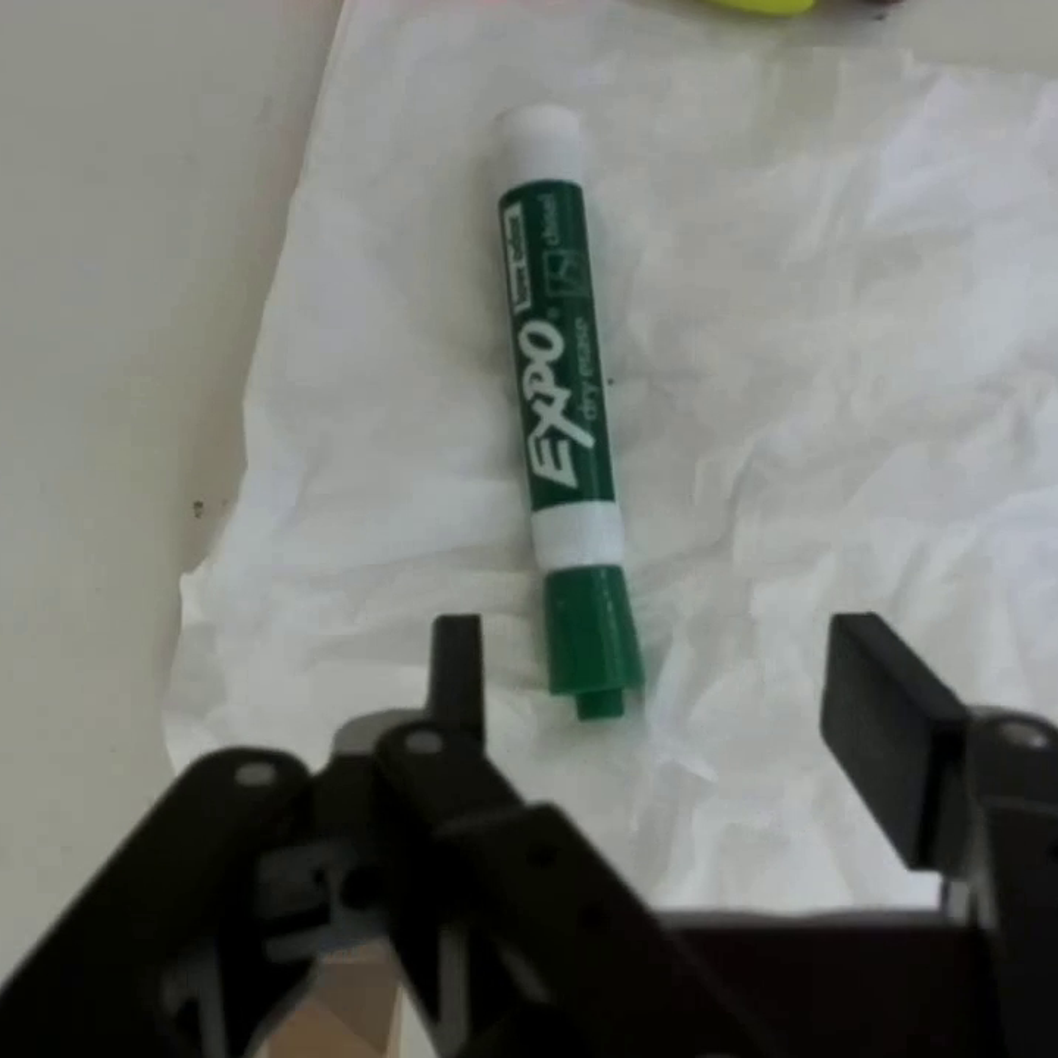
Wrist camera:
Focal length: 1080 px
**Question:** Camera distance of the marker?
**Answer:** Roughly 7.8 inches.

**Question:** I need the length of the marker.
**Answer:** Roughly 4.7 inches.

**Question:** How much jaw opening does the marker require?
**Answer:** Roughly 0.6 inches.

